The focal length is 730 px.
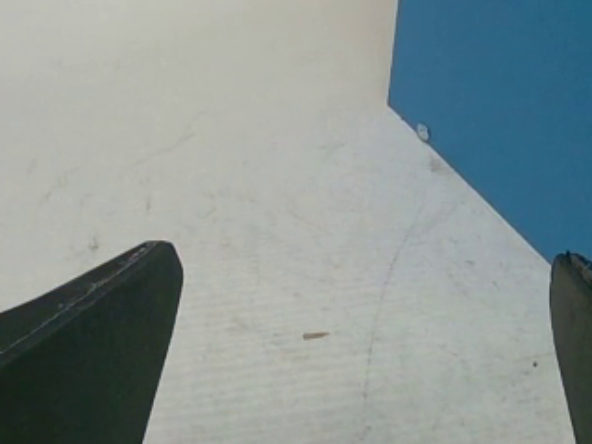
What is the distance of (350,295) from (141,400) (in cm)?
23.5

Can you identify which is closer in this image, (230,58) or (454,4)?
(454,4)

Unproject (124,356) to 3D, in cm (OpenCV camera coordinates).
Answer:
(-2.8, 2.2, 12.7)

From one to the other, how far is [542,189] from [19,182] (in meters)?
0.28

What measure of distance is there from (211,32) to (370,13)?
0.361 feet

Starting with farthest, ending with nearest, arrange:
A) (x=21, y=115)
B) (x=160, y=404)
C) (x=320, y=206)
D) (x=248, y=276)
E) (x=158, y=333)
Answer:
1. (x=21, y=115)
2. (x=320, y=206)
3. (x=248, y=276)
4. (x=160, y=404)
5. (x=158, y=333)

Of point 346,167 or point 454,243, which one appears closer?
point 454,243

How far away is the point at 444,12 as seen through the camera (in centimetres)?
35.0

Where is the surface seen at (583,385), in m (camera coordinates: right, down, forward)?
(0.050, 0.028, 0.122)

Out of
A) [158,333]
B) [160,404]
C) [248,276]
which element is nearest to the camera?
[158,333]

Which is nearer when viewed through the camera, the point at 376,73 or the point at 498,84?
the point at 498,84

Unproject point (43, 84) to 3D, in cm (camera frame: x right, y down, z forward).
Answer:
(-15.2, -8.4, 45.9)

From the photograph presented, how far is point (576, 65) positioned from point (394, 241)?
0.14 m

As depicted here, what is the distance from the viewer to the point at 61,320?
106 mm

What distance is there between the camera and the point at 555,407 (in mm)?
326

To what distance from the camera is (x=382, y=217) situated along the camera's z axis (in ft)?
1.29

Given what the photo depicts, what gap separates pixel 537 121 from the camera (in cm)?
32.6

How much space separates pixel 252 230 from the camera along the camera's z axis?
39.0 cm

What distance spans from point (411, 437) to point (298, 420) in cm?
5.0

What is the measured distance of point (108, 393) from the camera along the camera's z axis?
12.0 cm

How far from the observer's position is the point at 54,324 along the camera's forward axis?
0.10 m

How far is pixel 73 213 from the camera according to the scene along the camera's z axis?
0.40 m

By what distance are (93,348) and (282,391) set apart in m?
0.23
